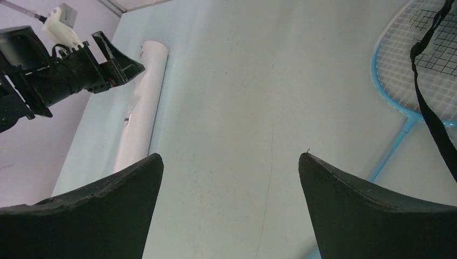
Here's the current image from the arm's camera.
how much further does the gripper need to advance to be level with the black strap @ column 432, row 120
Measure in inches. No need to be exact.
4 inches
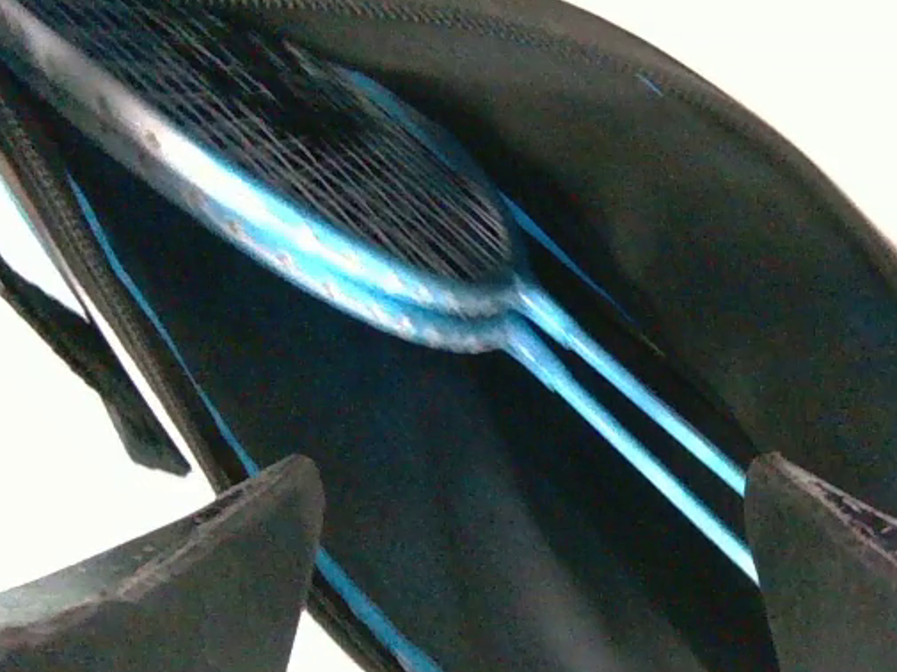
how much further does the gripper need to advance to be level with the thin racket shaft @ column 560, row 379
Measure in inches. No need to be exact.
3 inches
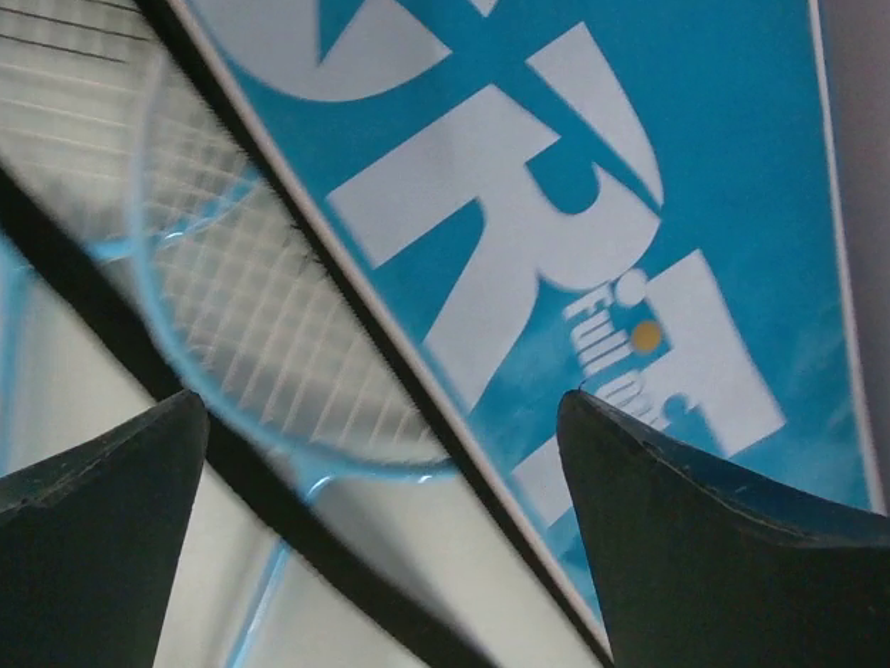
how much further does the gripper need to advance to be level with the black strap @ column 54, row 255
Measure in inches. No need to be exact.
3 inches
